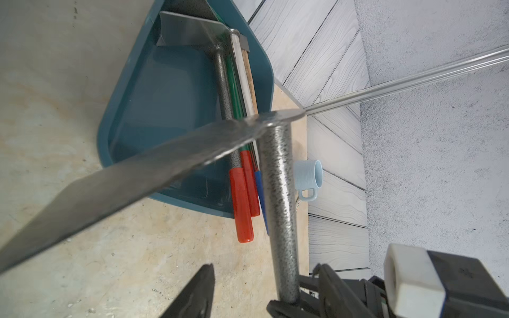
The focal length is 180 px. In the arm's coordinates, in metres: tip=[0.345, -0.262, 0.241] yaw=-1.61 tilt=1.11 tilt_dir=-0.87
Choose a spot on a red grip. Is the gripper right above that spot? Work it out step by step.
Red grip: at (237, 179)
Spot straight below the gripper: (111, 233)
Gap right in the image ≈ 0.124 m
Gap up in the image ≈ 0.066 m
Image right, in the arm's axes = (cos(yaw), sin(yaw)) = (cos(-1.61), sin(-1.61)) = (-0.039, -0.999)
Image up, in the arm's axes = (-sin(yaw), cos(yaw)) = (0.999, -0.039)
Move = gap right × image right + gap up × image up = 0.124 × (-0.039, -0.999) + 0.066 × (0.999, -0.039) = (0.061, -0.126) m
Goal = tip + move = (0.345, -0.262) + (0.061, -0.126) = (0.406, -0.388) m
Distance to move = √(0.061² + (-0.126)²) = 0.140 m
Lined up (within 0.02 m)? 0.140 ≥ 0.02, so no
